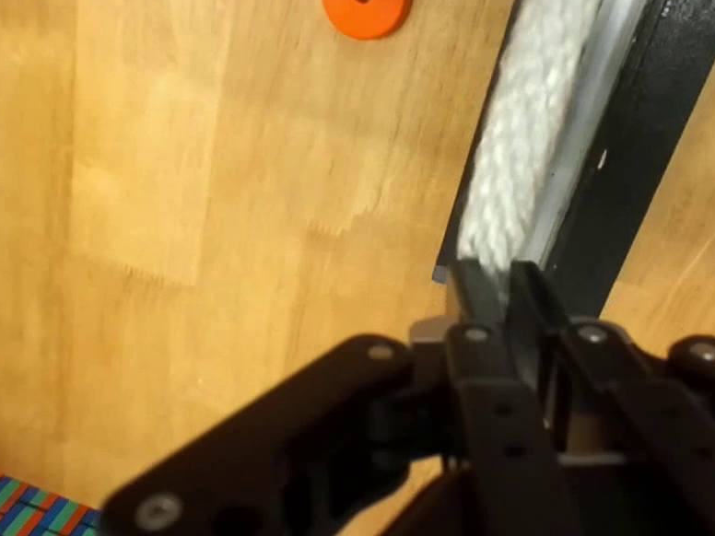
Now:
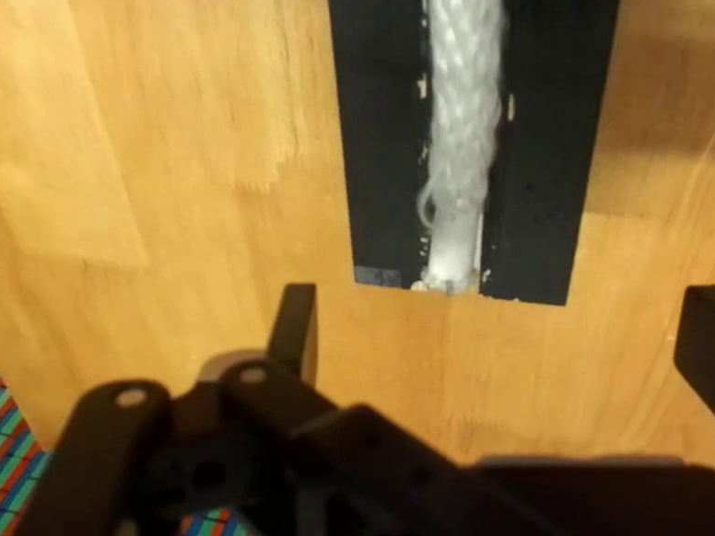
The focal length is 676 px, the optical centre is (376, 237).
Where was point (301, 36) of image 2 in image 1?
[413, 121]
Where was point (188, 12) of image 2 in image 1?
[328, 83]
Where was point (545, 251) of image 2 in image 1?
[585, 311]
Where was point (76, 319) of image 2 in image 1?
[93, 326]
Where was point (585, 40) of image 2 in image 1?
[656, 163]
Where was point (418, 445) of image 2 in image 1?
on the gripper
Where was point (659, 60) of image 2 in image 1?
[671, 194]
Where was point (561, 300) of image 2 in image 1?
hidden
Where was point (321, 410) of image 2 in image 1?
on the gripper
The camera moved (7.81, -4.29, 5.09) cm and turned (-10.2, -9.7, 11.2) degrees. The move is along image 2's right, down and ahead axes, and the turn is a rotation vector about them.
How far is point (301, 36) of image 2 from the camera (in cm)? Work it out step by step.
In image 1: (413, 121)
Lens distortion: small
With the camera's turn undone = (413, 121) rotated by (10.2, 9.7, -11.2) degrees = (497, -29)
Parallax in x = 497 - 301 = 196 px
Pixels from centre = 497 - 376 = 121 px
Depth = (focal length * move right - pixels from centre * move ahead) / parallax = (676 * 7.81 - 121 * 5.09) / 196 = (5279.56 - 615.89) / 196 = 4663.67 / 196 = 23.8 cm
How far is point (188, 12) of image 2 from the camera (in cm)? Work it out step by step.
In image 1: (328, 83)
Lens distortion: small
With the camera's turn undone = (328, 83) rotated by (10.2, 9.7, -11.2) degrees = (400, -48)
Parallax in x = 400 - 188 = 212 px
Pixels from centre = 400 - 376 = 24 px
Depth = (focal length * move right - pixels from centre * move ahead) / parallax = (676 * 7.81 - 24 * 5.09) / 212 = (5279.56 - 122.16) / 212 = 5157.4 / 212 = 24.3 cm
